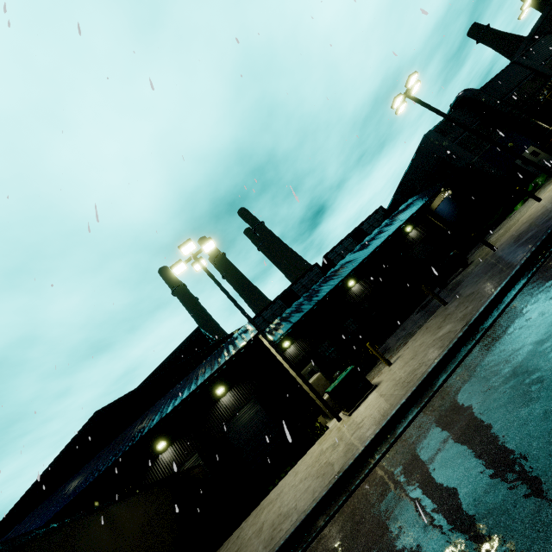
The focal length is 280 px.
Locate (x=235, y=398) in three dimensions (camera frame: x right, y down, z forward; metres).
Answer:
(-2.89, 8.68, 19.50)

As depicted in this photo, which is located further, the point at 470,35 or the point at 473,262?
the point at 470,35

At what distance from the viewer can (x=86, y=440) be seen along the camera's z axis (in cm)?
1894

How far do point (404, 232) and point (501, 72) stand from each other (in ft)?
65.0

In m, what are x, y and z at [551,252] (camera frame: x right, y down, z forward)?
(7.40, -0.64, 7.41)

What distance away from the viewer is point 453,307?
10.5 metres

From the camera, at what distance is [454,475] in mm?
3656

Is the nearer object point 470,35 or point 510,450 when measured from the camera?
point 510,450

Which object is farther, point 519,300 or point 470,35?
point 470,35

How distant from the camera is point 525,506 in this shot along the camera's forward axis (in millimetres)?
2578

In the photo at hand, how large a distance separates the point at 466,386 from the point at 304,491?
16.3 feet

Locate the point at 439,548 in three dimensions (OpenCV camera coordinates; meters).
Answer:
(1.75, 2.93, 2.96)

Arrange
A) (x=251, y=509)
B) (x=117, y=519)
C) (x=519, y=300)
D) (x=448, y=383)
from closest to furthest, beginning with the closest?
(x=448, y=383) → (x=519, y=300) → (x=117, y=519) → (x=251, y=509)

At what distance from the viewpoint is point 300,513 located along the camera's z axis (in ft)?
20.2

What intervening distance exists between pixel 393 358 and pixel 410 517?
8873 millimetres

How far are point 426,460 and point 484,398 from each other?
1392 millimetres

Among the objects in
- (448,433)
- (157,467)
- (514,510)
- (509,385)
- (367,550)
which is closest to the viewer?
(514,510)

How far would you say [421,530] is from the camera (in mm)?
3363

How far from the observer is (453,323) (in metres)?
8.59

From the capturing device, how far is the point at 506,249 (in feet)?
36.3

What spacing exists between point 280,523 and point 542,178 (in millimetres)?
27325

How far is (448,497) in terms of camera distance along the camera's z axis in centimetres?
345

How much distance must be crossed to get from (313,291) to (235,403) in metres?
12.3
